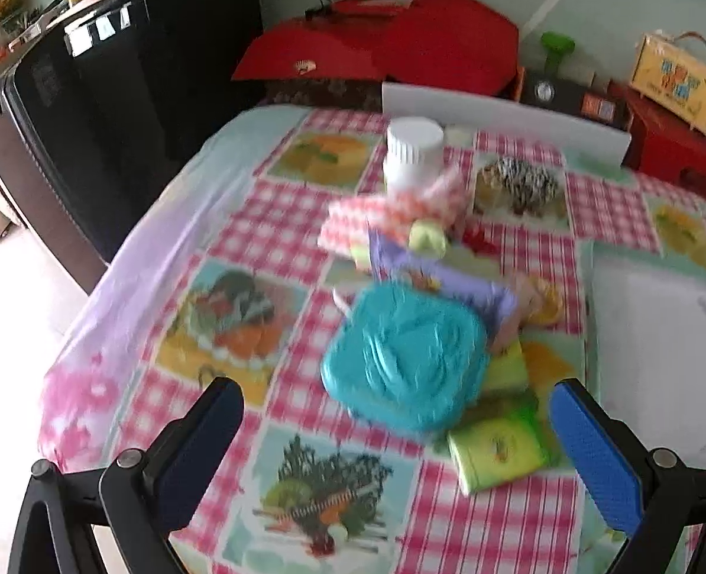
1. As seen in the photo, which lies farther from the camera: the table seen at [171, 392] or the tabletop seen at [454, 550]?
the table
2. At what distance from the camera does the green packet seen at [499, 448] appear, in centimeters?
20.8 cm
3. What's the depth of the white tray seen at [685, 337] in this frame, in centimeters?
24.4 cm
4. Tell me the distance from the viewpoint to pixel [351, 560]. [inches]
7.5 in
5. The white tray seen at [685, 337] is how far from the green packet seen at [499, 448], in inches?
9.5 in
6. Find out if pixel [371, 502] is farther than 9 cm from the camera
yes
